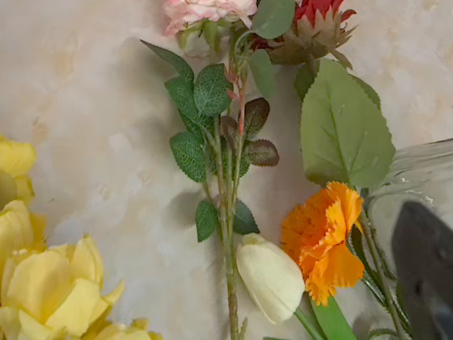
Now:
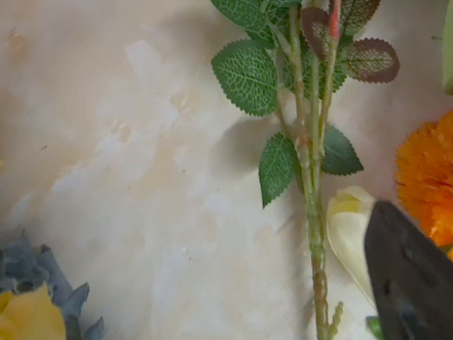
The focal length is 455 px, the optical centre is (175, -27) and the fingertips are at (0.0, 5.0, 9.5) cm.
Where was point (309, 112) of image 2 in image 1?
[225, 188]
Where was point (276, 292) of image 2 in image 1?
[204, 315]
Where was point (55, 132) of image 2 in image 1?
[60, 190]
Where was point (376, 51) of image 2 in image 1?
[265, 147]
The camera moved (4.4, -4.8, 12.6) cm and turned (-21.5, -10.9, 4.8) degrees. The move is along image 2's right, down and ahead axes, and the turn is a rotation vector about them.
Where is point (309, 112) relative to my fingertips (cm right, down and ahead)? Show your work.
In image 1: (225, 188)
Lens distortion: small, but non-square pixels can throw off triangulation
Estimated depth: about 20.0 cm
Right of the camera: about 5.9 cm
Down from the camera: about 5.7 cm
Offset = (right, down, depth) - fingertips = (5.9, 5.7, 20.0) - (0.0, 5.0, 9.5) = (5.9, 0.7, 10.5) cm
If I closed now, would that point be between the fingertips? no
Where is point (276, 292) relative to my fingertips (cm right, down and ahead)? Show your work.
In image 1: (204, 315)
Lens distortion: small
Corrected for the turn = (204, 315) rotated by (21.5, 10.9, -4.8) degrees = (299, 99)
Shift in y = 99 - 292 = -193 px
Pixels from centre = 99 - (-27) = 126 px
Depth = (focal length * move down - pixels from centre * move ahead) / shift = (455 * (-4.8) - 126 * 12.6) / (-193) = (-2184 - 1587.6) / (-193) = -3771.6 / (-193) = 19.5 cm
Right of the camera: about 4.3 cm
Down from the camera: about 12.8 cm
Offset = (right, down, depth) - fingertips = (4.3, 12.8, 19.5) - (0.0, 5.0, 9.5) = (4.3, 7.8, 10.0) cm
If I closed now, would that point be between the fingertips? no
